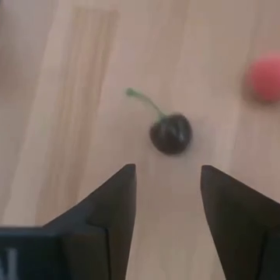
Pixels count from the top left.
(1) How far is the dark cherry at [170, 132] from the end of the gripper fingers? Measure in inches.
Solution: 2 in
